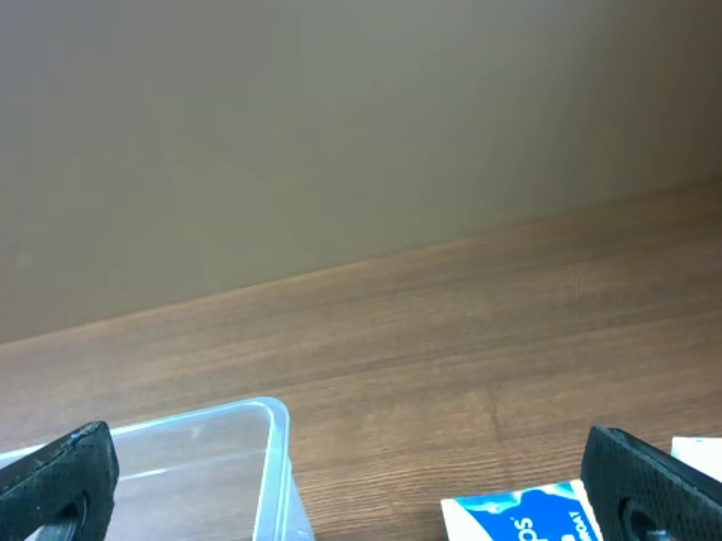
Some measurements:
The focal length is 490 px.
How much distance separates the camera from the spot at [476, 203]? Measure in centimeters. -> Roughly 60.7 cm from the viewpoint.
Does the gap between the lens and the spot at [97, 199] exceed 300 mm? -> yes
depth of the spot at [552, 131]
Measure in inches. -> Around 22.5 in.
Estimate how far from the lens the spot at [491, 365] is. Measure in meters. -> It's 0.394 m away.
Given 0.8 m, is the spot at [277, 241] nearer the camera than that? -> yes
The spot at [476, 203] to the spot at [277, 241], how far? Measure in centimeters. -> About 25.4 cm.
